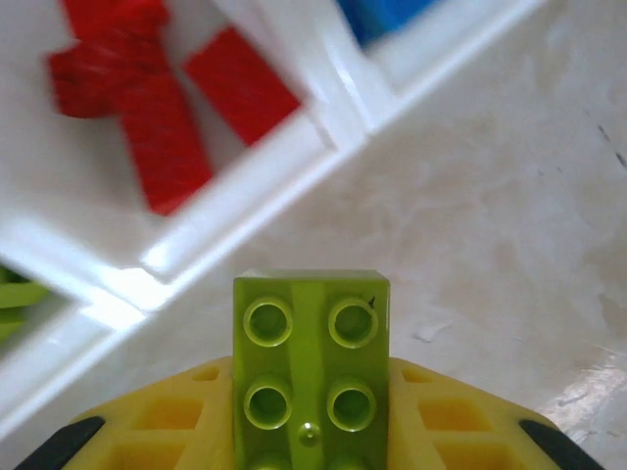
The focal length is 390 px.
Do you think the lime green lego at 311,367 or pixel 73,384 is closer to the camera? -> lime green lego at 311,367
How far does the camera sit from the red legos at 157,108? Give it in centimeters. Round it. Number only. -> 19
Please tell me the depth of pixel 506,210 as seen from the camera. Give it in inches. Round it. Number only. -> 7
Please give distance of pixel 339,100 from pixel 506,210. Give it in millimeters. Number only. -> 93
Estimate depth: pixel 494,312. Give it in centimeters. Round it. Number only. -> 17
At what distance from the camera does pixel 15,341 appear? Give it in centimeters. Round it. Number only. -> 21
